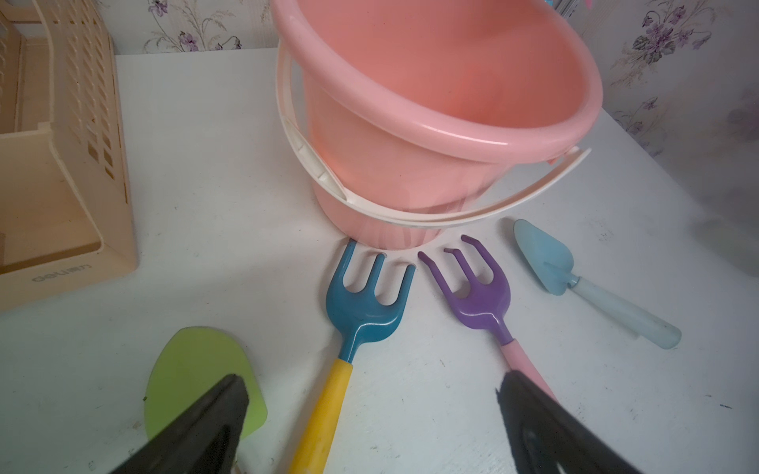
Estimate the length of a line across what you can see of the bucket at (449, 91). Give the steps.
Actual size ≈ 19.6 cm
Edges: (283, 124), (592, 124)
Apparent size = 592 − 283 = 309 px
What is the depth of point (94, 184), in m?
0.200
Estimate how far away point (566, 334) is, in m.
0.295
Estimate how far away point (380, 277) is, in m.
0.276
